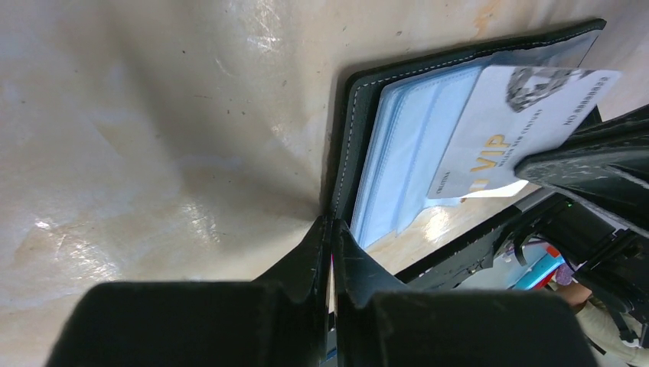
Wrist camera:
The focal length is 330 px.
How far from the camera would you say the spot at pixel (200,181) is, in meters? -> Roughly 0.101 meters.
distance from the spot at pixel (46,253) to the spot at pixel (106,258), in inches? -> About 0.6 inches.
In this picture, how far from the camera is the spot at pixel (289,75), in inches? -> The depth is 3.6 inches.
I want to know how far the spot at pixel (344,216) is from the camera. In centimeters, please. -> The camera is 15.1 centimeters from the spot at pixel (344,216).
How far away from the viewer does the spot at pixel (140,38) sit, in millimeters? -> That's 67 millimeters.
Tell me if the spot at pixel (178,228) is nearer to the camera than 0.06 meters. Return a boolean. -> False
